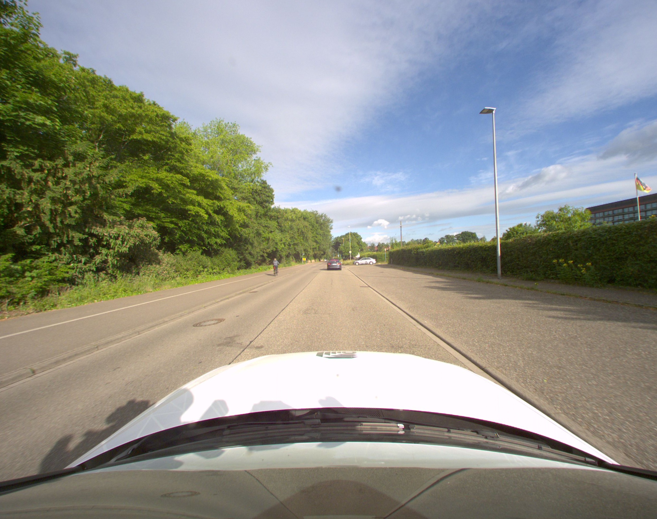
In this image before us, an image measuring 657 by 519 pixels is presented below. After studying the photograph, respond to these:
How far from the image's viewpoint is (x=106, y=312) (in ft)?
26.1

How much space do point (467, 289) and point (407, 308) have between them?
444cm

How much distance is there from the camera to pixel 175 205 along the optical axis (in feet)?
51.6

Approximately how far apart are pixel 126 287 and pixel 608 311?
16.9 meters

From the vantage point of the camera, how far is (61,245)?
10.2 metres

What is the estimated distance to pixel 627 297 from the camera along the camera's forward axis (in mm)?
6636

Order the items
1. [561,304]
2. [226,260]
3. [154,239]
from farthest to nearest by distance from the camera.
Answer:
[226,260] > [154,239] > [561,304]

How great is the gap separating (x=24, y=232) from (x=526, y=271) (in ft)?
65.4

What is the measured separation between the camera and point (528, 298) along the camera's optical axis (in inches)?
303

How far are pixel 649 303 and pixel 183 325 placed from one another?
11716 mm

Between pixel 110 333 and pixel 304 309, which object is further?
pixel 304 309

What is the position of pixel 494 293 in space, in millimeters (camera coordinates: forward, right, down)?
(8977, 5903, 1269)

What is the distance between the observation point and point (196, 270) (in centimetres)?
1700

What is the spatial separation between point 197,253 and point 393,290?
14700 mm

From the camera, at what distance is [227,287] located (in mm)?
14920

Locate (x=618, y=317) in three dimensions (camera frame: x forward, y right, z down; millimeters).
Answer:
(5211, 6047, 1239)

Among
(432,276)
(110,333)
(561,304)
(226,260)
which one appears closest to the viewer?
(110,333)

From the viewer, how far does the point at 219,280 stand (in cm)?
1924

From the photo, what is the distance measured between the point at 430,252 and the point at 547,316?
18023 millimetres

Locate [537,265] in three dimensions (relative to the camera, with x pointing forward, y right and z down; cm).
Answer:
(1086, 903, 32)

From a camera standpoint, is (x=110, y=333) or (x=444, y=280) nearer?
(x=110, y=333)

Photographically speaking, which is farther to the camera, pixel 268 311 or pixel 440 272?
pixel 440 272

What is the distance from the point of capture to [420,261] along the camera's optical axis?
25322 mm
